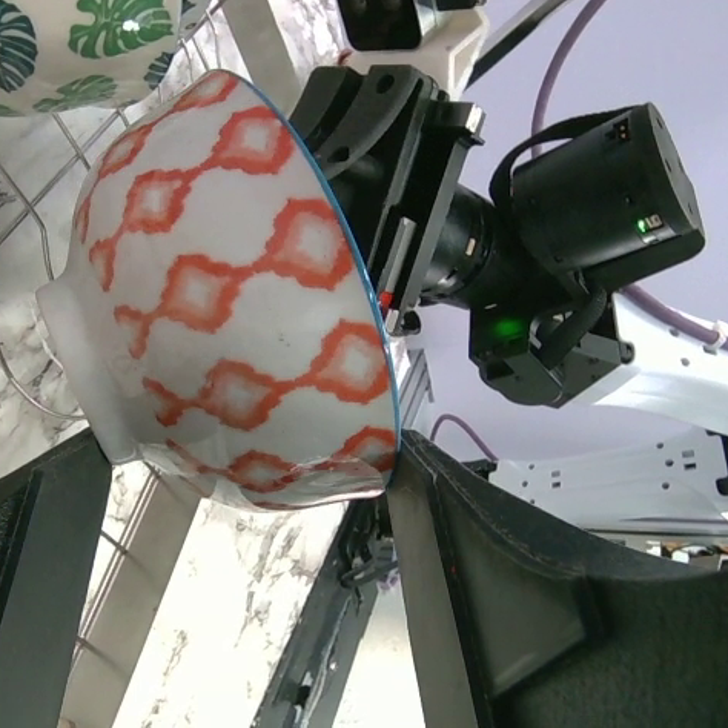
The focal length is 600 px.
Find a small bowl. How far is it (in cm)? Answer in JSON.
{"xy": [212, 314], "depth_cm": 11.3}
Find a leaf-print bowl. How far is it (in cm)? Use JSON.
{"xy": [6, 52], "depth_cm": 13.9}
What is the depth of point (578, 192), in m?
0.255
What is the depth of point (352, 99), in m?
0.236
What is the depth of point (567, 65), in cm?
65.3
